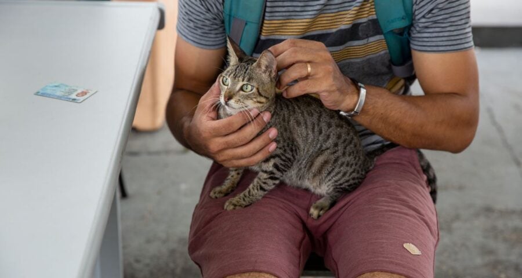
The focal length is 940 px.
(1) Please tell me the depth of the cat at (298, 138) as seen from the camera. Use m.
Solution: 1.54
